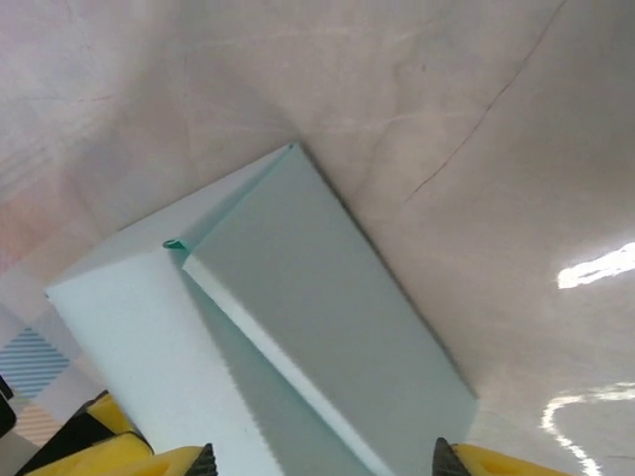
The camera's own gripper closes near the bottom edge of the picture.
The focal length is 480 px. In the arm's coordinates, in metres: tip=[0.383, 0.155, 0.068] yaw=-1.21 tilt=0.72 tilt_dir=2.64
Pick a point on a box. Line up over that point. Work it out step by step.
Box: pixel (298, 338)
Spot straight below the gripper: (443, 281)
Error right in the image: about -0.021 m
Error up in the image: about 0.003 m
Image right, in the arm's axes = (cos(yaw), sin(yaw)) = (cos(-1.21), sin(-1.21)) = (0.353, -0.936)
Image up, in the arm's axes = (-sin(yaw), cos(yaw)) = (0.936, 0.353)
Move = error right * image right + error up * image up = -0.021 * (0.353, -0.936) + 0.003 * (0.936, 0.353) = (-0.005, 0.021) m
Goal = tip + move = (0.383, 0.155) + (-0.005, 0.021) = (0.378, 0.176) m
Length of the move = sqrt((-0.005)^2 + 0.021^2) = 0.022 m
Lined up already (within 0.02 m)? 0.022 >= 0.02, so no
